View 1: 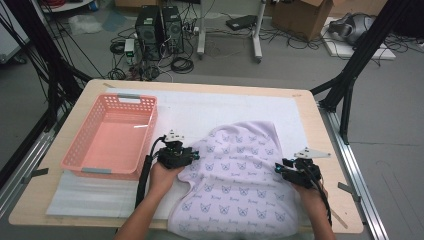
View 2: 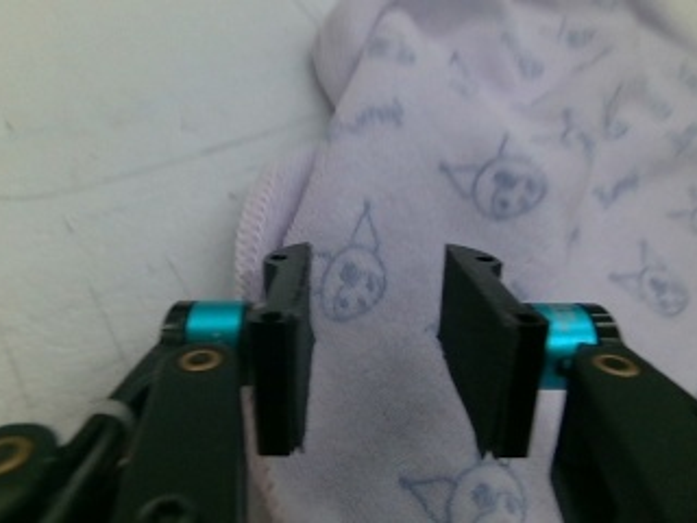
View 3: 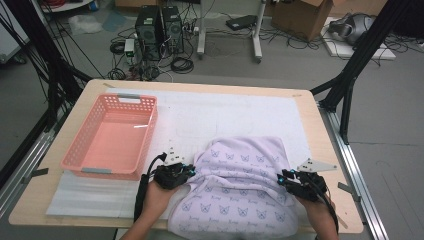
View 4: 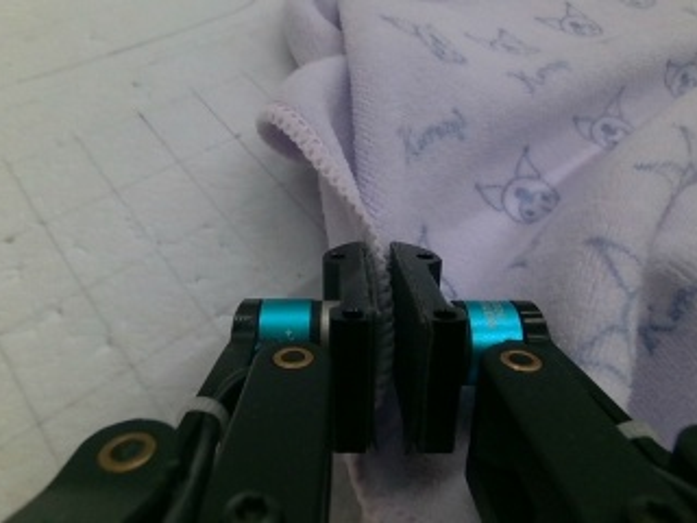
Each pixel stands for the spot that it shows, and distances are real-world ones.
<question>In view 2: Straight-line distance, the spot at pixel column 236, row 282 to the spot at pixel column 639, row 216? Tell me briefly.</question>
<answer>Looks like 6.1 inches.</answer>
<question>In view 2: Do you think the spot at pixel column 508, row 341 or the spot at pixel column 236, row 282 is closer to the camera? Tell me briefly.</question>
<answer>The spot at pixel column 508, row 341.</answer>
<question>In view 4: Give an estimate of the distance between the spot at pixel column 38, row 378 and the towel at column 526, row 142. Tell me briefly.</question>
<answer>Just about 5.8 inches.</answer>
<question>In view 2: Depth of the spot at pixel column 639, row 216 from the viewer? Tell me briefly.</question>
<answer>About 7.2 inches.</answer>
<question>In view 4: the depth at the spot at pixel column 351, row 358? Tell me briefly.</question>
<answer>Maybe 3.0 inches.</answer>
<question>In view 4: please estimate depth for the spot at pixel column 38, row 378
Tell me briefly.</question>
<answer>Looks like 3.9 inches.</answer>
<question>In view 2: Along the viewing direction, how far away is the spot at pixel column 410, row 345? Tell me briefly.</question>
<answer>Close to 4.2 inches.</answer>
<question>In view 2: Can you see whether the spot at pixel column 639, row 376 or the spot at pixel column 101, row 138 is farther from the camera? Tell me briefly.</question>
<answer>The spot at pixel column 101, row 138 lies farther out.</answer>
